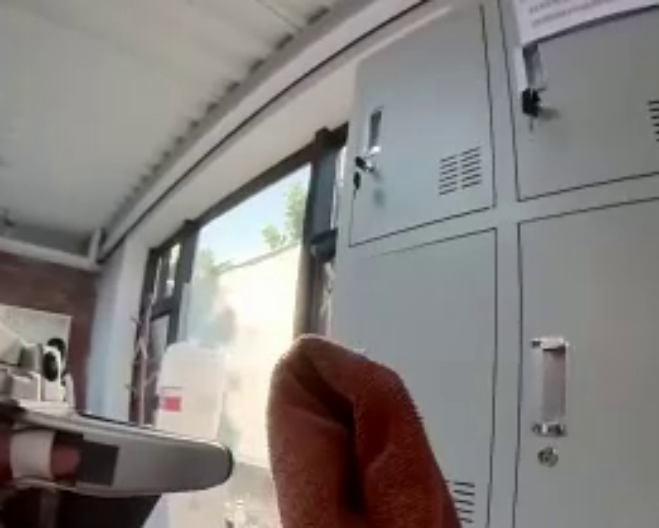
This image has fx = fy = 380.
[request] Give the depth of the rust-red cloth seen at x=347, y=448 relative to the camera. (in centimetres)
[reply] 9.6 cm.
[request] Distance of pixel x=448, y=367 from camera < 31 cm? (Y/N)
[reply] N.
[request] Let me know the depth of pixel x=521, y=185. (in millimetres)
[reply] 460 mm.
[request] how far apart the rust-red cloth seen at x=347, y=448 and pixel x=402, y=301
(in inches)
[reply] 17.8 in.
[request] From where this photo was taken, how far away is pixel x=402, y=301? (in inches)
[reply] 21.2 in.
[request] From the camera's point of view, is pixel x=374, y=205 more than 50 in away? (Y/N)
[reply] N.
